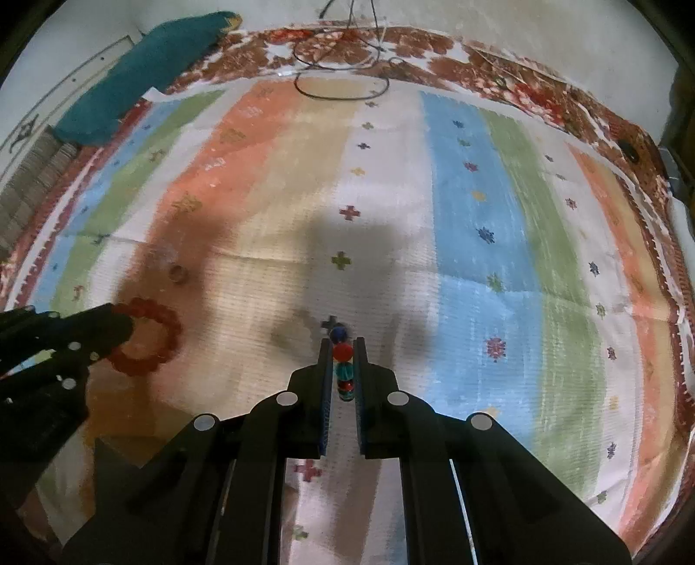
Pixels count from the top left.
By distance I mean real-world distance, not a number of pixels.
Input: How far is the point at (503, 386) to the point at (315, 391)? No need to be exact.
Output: I get 0.18 m.
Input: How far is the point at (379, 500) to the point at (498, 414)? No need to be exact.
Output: I get 0.11 m.
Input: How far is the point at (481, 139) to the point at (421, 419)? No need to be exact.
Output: I get 0.41 m.
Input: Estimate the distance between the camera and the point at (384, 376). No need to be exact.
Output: It's about 0.09 m away.
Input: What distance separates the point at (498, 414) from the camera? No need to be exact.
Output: Depth: 0.17 m.
